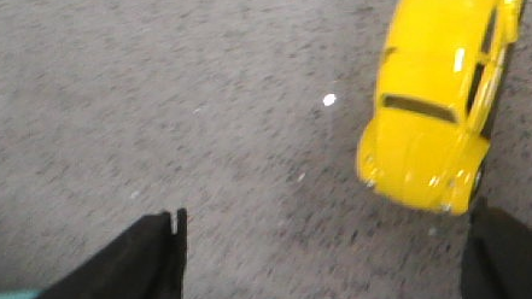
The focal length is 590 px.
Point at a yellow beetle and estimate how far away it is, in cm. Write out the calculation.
Location: (424, 147)
Opposite edges: (381, 57), (498, 88)
Size in pixels = sqrt((498 - 381)^2 + (88 - 57)^2) = 121 px
True size ≈ 4.6 cm
Depth = focal length * true size / size in pixels = 590 * 4.6 / 121 = 22.4 cm
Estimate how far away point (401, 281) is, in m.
0.244
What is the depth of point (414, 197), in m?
0.225
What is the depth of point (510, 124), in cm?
23.3
